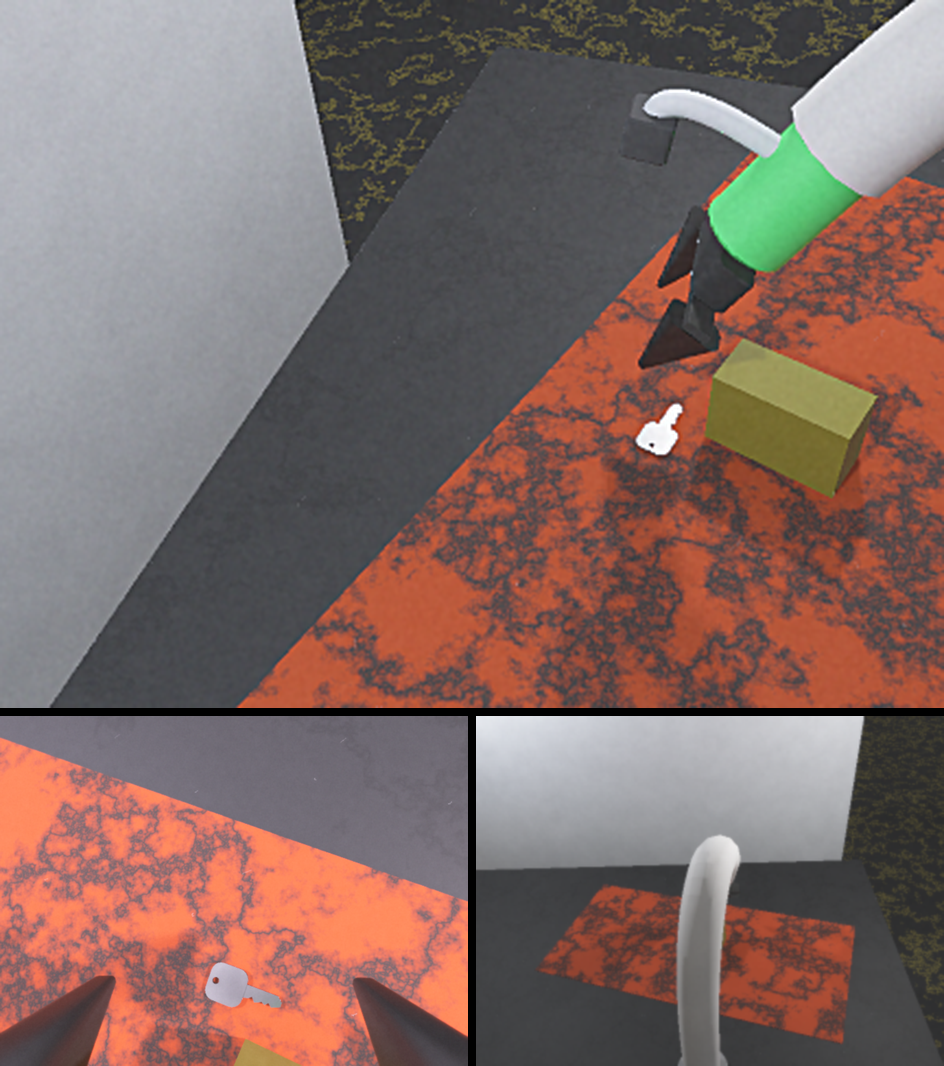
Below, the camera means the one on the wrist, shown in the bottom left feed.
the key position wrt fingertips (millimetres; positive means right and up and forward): [1, -60, 65]
